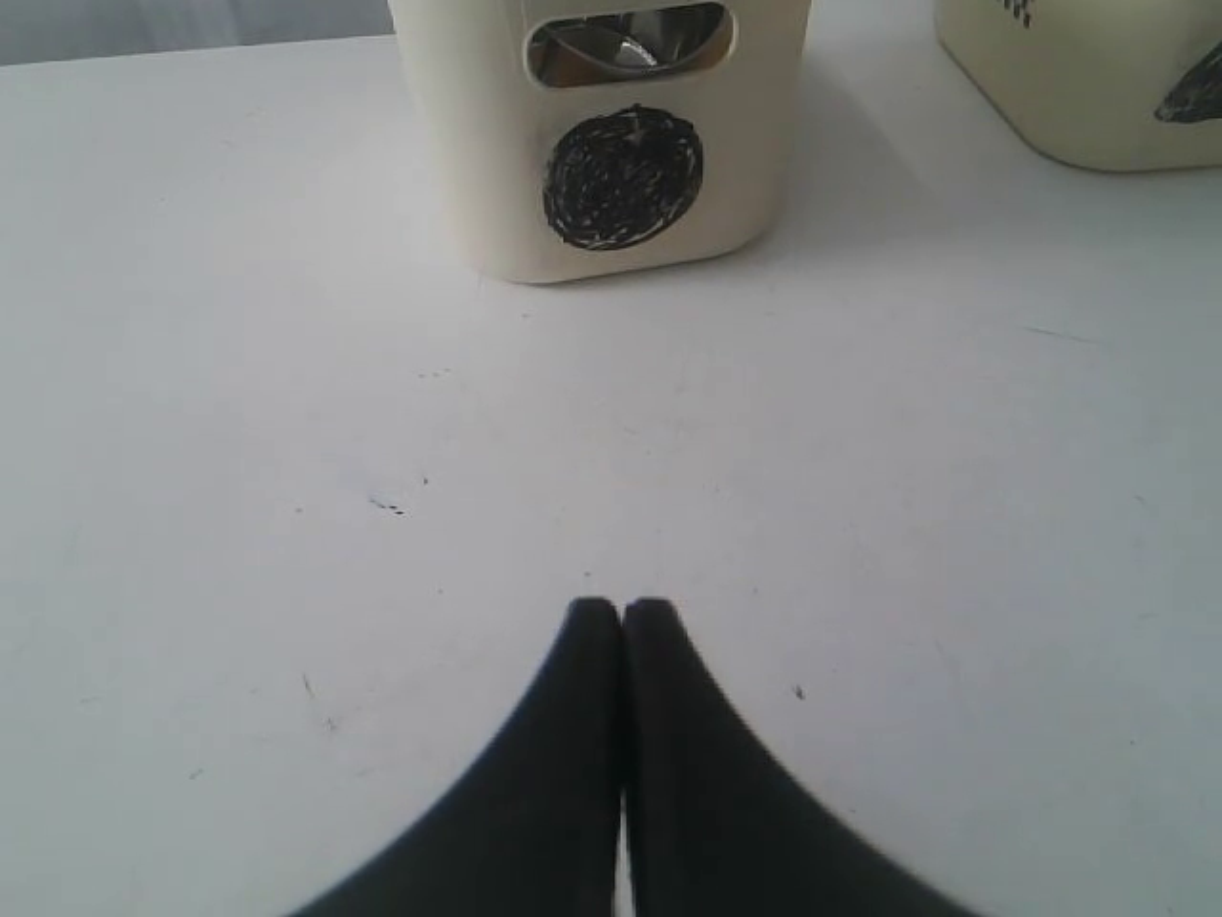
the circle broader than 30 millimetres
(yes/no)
Yes.

